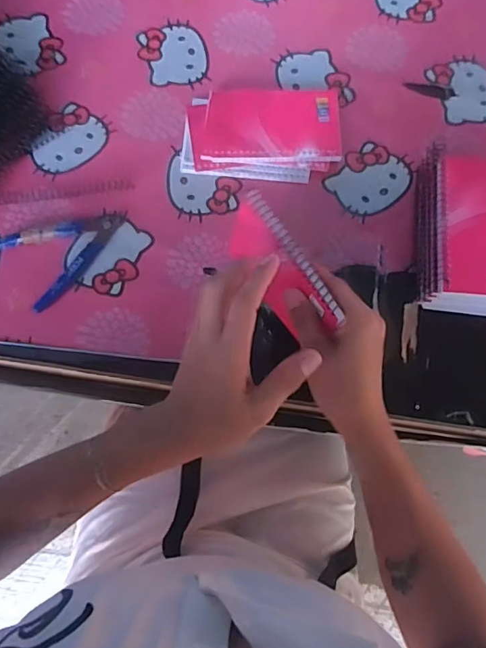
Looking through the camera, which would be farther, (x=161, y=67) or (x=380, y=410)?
(x=161, y=67)

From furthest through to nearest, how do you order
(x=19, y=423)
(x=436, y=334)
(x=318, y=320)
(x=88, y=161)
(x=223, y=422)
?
(x=19, y=423), (x=88, y=161), (x=436, y=334), (x=318, y=320), (x=223, y=422)

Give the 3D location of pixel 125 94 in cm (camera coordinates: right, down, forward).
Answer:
(-12.9, -24.8, 57.3)

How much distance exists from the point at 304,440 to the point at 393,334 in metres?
0.22

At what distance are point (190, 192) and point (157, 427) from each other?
10.27 inches

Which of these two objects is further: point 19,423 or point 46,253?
point 19,423

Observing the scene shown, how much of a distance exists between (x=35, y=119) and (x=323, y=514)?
0.55 m

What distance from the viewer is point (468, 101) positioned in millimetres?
573

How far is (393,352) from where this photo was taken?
0.49 m

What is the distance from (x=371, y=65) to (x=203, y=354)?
0.41 metres

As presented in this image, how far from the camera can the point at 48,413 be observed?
133.6 cm

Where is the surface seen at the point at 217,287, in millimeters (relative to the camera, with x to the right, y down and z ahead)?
(-19, -26, 385)

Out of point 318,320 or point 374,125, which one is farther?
point 374,125

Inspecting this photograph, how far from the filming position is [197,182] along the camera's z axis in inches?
21.20

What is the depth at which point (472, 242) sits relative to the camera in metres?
0.46

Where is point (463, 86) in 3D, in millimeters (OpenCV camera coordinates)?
(240, -258, 579)

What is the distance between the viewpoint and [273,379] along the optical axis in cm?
37.4

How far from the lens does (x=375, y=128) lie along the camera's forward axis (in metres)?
0.56

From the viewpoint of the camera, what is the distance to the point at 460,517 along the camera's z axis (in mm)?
1330

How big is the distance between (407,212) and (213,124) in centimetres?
21.9

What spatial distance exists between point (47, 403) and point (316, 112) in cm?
108.0

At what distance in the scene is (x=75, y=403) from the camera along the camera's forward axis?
135.4 centimetres

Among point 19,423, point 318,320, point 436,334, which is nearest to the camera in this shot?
point 318,320
